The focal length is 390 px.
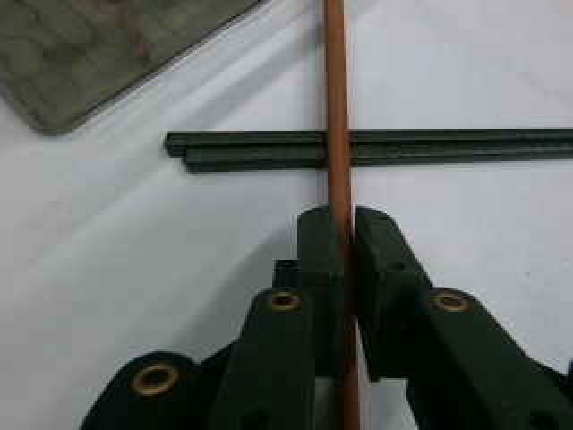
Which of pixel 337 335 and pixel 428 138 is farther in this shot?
pixel 428 138

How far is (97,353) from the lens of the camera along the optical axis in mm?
104

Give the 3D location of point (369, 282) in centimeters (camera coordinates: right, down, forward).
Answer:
(1.7, 1.4, 7.8)

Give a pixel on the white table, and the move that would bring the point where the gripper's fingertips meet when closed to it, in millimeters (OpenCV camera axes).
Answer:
(63, 269), offset (-79, 8, 1)

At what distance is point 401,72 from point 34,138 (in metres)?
0.132

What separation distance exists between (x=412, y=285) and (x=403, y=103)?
0.301ft

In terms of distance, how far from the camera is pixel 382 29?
158 mm

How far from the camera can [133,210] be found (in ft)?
0.399

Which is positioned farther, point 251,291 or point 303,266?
point 251,291

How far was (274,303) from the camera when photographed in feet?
0.226

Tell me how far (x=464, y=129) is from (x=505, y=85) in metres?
0.034

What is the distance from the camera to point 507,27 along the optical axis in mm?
161

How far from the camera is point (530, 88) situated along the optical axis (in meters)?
0.147

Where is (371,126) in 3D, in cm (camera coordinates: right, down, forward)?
(3.1, -3.2, 13.7)

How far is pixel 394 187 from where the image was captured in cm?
12.7

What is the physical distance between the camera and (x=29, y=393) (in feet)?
0.328

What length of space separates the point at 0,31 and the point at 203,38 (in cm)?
6.7

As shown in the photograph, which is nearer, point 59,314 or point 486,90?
point 59,314
